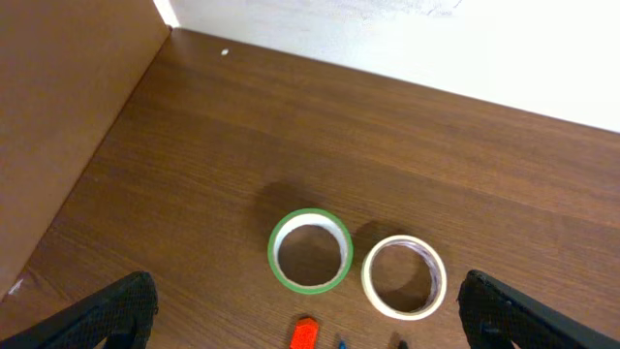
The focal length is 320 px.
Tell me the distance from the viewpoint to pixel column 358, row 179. 420 mm
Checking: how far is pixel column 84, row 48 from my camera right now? 384 mm
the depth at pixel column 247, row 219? 399 mm
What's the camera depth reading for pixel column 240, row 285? 368 mm
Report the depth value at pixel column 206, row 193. 412 mm
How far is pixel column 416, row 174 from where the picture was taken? 423 mm
